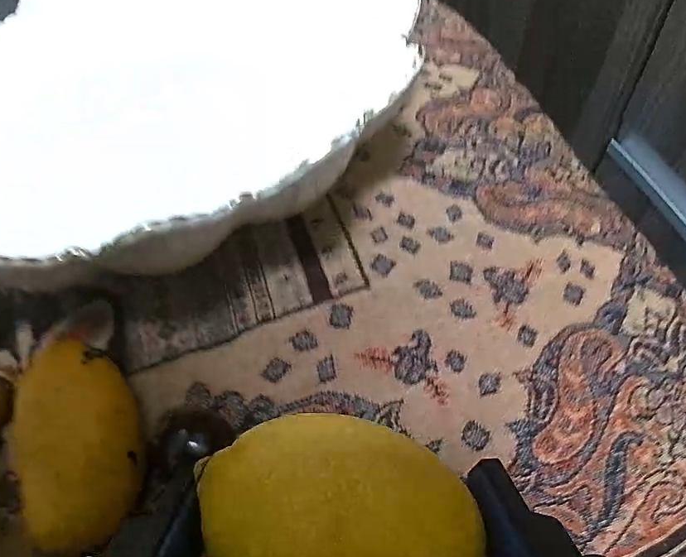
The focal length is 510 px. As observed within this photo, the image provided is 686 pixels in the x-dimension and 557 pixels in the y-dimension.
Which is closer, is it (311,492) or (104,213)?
(311,492)

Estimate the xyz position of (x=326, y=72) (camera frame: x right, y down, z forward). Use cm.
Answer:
(-0.8, -11.1, 25.9)

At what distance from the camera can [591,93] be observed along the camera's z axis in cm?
36.5

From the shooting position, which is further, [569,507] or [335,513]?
[569,507]

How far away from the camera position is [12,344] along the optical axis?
19.6 centimetres

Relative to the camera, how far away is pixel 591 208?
23.4 centimetres

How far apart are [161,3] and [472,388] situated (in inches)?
12.25

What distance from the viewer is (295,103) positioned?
0.855ft

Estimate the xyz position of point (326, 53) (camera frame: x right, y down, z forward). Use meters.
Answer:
(-0.009, -0.126, 0.266)

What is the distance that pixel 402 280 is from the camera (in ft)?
0.69

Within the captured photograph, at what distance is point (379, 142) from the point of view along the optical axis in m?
0.26

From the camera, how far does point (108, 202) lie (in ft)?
0.76

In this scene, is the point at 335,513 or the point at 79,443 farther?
the point at 79,443

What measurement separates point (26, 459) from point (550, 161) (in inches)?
10.83

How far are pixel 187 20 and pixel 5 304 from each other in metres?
0.22

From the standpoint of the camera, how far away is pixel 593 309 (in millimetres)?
204

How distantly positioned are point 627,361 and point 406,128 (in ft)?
0.52

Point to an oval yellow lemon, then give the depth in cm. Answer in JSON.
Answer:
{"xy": [343, 542], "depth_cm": 7.7}
